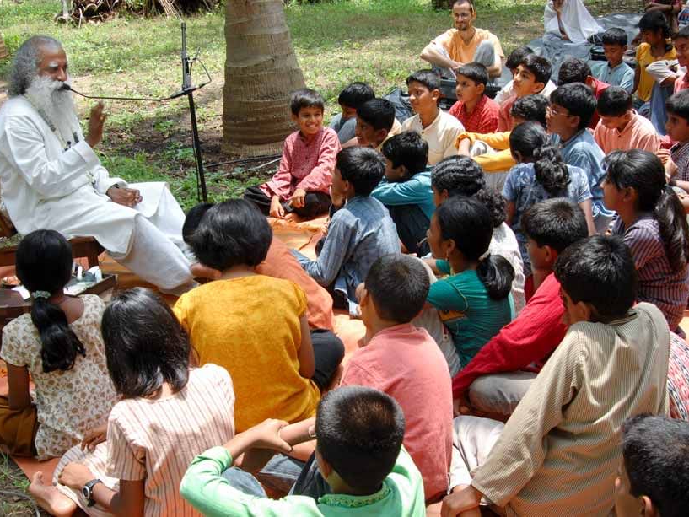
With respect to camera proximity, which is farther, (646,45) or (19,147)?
(646,45)

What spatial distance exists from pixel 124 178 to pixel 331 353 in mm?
4013

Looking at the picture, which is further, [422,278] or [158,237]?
[158,237]

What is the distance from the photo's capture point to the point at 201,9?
16.7 metres

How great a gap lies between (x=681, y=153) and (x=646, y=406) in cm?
322

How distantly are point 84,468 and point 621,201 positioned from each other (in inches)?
107

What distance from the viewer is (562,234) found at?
352cm

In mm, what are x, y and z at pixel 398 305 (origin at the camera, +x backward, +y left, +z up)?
(-2956, -200, -175)

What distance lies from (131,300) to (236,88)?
18.0 ft

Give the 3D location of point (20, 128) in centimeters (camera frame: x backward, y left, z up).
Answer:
(-484, 198, 79)

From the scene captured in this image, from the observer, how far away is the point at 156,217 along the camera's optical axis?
17.5 ft

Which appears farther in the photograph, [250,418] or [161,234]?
[161,234]

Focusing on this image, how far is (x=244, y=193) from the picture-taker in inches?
261

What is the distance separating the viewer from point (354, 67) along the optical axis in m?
11.2

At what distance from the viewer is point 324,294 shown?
431cm

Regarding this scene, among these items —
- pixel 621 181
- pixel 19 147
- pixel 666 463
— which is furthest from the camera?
pixel 19 147

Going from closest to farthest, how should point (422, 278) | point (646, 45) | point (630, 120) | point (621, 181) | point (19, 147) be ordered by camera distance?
1. point (422, 278)
2. point (621, 181)
3. point (19, 147)
4. point (630, 120)
5. point (646, 45)

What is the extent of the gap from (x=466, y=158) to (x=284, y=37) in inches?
155

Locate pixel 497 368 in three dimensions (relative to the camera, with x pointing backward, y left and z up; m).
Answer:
(-3.40, -0.65, -0.47)

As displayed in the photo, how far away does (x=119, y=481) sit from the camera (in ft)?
8.97

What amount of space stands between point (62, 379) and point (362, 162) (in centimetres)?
201

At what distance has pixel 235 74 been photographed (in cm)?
779

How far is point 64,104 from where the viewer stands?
16.7 ft
